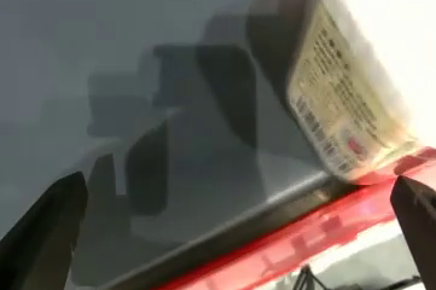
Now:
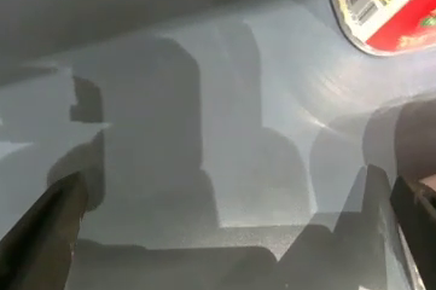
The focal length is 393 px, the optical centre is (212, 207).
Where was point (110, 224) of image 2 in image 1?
[59, 97]
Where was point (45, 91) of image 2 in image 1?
[1, 2]
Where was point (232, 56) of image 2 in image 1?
out of view
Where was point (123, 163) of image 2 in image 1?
[65, 48]
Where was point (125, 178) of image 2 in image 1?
[67, 59]
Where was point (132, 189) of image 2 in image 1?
[73, 67]
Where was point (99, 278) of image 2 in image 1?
[54, 139]
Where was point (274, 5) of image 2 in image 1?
out of view
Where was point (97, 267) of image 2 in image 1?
[52, 131]
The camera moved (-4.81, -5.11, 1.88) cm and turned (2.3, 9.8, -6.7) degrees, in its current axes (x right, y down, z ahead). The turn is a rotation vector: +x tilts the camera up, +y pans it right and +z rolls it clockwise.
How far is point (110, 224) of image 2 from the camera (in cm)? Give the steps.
Same point in image 1: (59, 97)
Lens distortion: small
Corrected for the turn = (59, 97) rotated by (-2.3, -9.8, 6.7) degrees = (-8, 83)
Parallax in y = 83 - 224 = -141 px
Pixels from centre = 83 - 207 = -124 px
Depth = (focal length * move down - pixels from centre * move ahead) / parallax = (393 * (-5.11) - (-124) * 1.88) / (-141) = (-2008.23 - (-233.12)) / (-141) = -1775.11 / (-141) = 12.6 cm
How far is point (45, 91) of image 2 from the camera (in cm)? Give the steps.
Same point in image 1: (1, 2)
Lens distortion: small
Corrected for the turn = (1, 2) rotated by (-2.3, -9.8, 6.7) degrees = (-61, -29)
Parallax in y = -29 - 91 = -120 px
Pixels from centre = -29 - 207 = -236 px
Depth = (focal length * move down - pixels from centre * move ahead) / parallax = (393 * (-5.11) - (-236) * 1.88) / (-120) = (-2008.23 - (-443.68)) / (-120) = -1564.55 / (-120) = 13.0 cm
